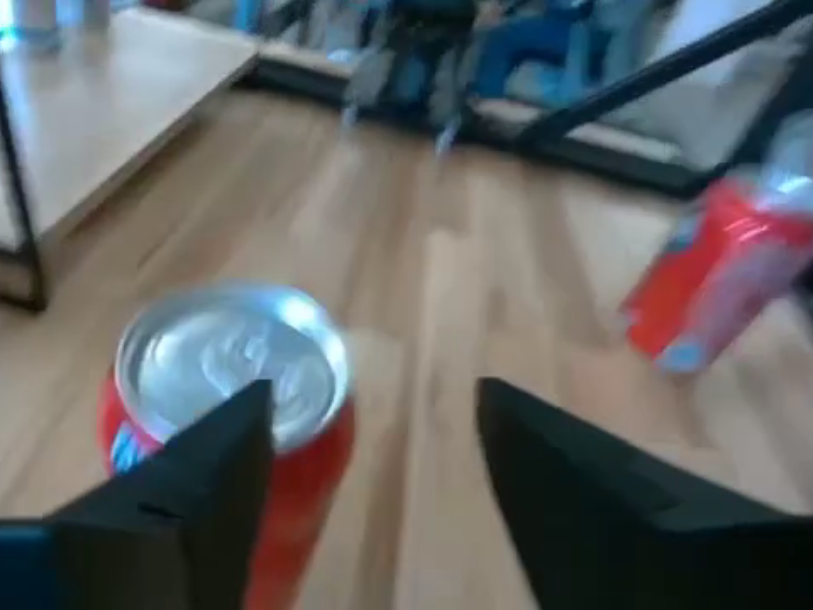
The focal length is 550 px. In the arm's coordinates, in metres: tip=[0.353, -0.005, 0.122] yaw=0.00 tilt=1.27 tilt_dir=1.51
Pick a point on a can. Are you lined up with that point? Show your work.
Can: pixel (735, 255)
Going straight down, the gripper lands at: (357, 469)
Error right in the image ≈ 0.223 m
Error up in the image ≈ 0.182 m
Image right, in the arm's axes = (cos(yaw), sin(yaw)) = (cos(0.00), sin(0.00)) = (1.000, 0.000)
Image up, in the arm's axes = (-sin(yaw), cos(yaw)) = (0.000, 1.000)
Move = error right × image right + error up × image up = 0.223 × (1.000, 0.000) + 0.182 × (0.000, 1.000) = (0.223, 0.182) m
New position = tip + move = (0.353, -0.005) + (0.223, 0.182) = (0.576, 0.177) m
Distance to move = √(0.223² + 0.182²) = 0.288 m
Lined up (within 0.02 m)? 0.288 ≥ 0.02, so no
